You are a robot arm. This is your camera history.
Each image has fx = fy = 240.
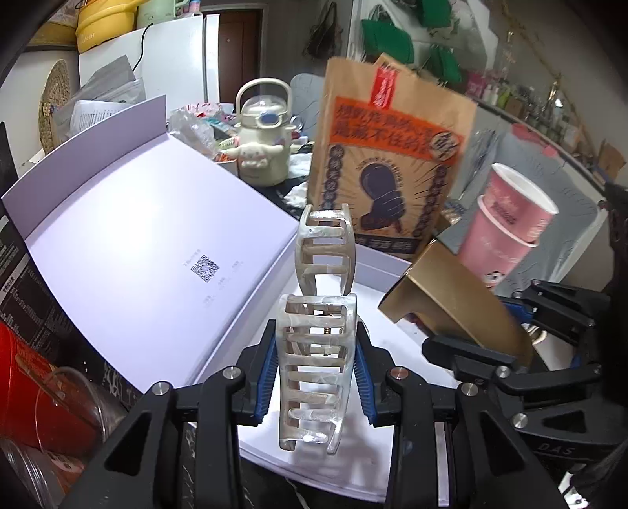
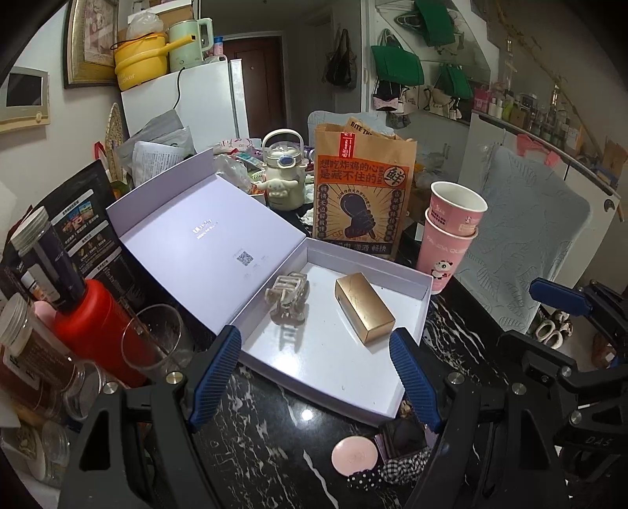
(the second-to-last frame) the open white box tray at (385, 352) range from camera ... 91 millimetres
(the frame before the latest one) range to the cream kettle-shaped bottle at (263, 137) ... 336 millimetres
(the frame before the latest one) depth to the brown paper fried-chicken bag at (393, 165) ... 214 millimetres
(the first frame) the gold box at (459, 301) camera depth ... 115 millimetres
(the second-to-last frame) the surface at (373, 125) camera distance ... 185 millimetres
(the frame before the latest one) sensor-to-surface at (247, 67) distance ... 2539 millimetres
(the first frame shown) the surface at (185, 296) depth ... 168 millimetres
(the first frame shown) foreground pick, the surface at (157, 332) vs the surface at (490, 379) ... the surface at (490, 379)
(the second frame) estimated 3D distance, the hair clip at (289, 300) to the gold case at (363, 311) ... 100 millimetres
